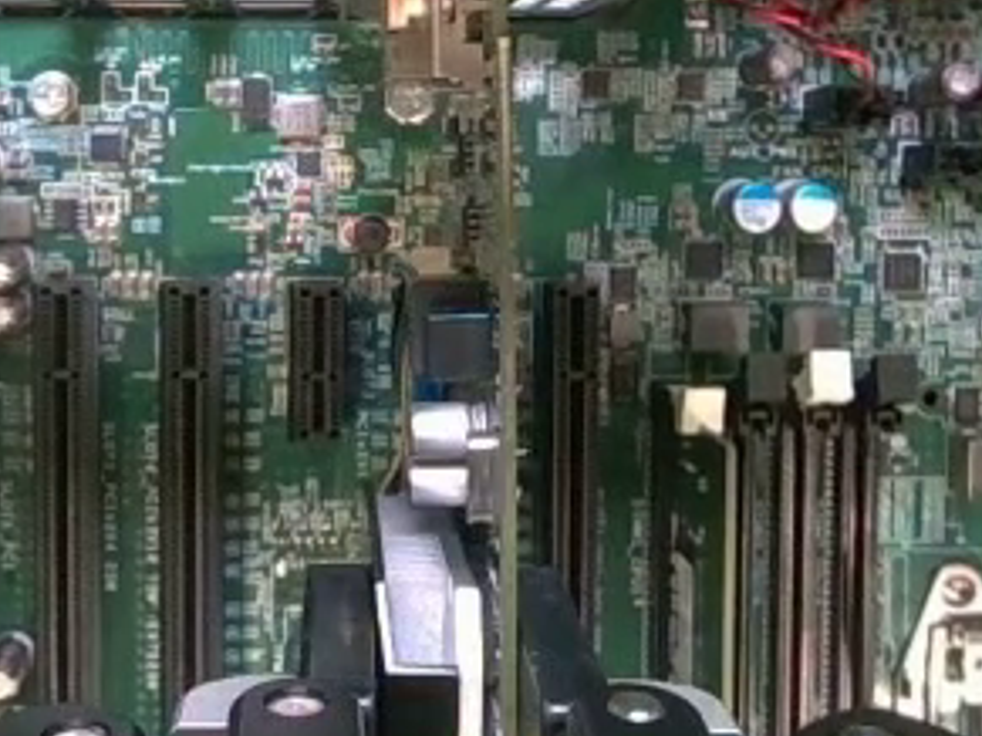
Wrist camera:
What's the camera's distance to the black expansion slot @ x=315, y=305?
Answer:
213 millimetres.
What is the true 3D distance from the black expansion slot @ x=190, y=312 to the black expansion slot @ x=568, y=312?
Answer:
60 millimetres.
